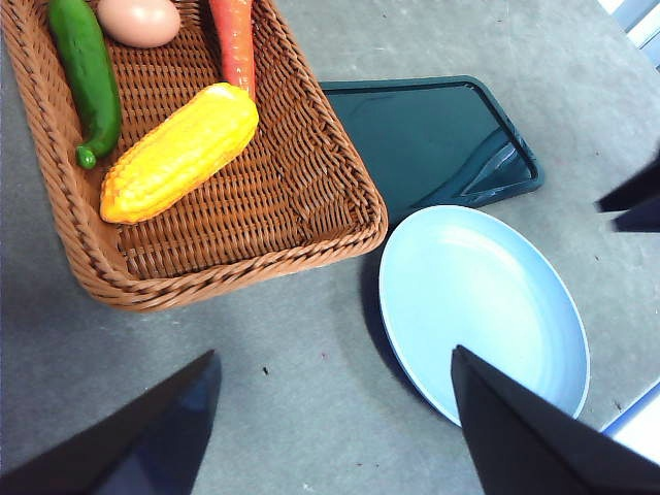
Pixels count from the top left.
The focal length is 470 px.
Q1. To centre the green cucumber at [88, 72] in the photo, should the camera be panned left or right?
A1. left

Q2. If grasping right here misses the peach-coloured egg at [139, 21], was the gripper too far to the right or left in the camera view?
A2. right

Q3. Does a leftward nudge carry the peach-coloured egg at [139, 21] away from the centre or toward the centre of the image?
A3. away from the centre

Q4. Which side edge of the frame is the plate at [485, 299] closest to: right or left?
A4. right

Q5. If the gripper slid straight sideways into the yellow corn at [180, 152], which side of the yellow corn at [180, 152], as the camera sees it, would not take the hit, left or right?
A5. left

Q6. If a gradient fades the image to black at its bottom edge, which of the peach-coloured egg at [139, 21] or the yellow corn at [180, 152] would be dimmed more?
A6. the yellow corn

